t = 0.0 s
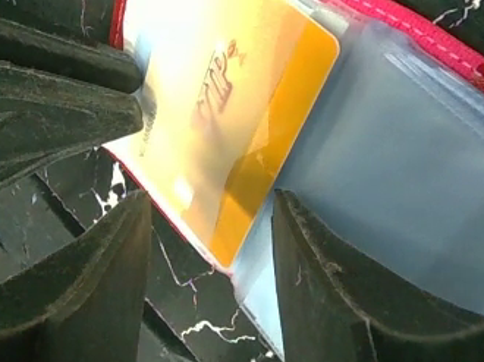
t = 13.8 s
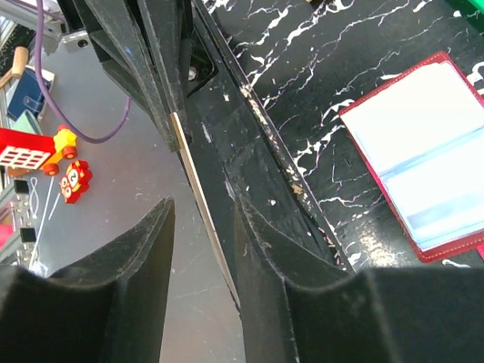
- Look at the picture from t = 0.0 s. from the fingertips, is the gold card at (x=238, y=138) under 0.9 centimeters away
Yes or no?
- no
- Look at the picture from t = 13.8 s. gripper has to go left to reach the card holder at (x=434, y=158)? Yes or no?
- no
